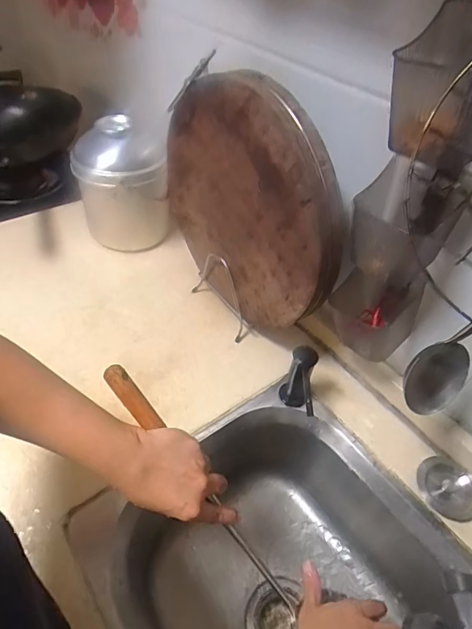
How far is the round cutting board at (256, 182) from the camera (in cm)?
61.1
